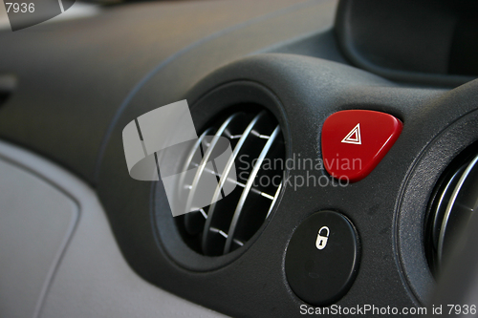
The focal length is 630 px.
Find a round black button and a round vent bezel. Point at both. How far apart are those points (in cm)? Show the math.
Round black button: at (322, 258), depth ≈ 25.4 cm
Round vent bezel: at (203, 120), depth ≈ 32.4 cm
Offset across the image ≈ 7.9 cm
Depth offset = 32.4 - 25.4 = 7.0 cm
Straight-line distance = sqrt(offset across the image^2 + depth offset^2) = sqrt(7.9^2 + 7.0^2) = 10.6 cm
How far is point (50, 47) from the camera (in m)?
0.418
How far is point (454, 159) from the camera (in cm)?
25.0
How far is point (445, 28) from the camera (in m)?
0.354
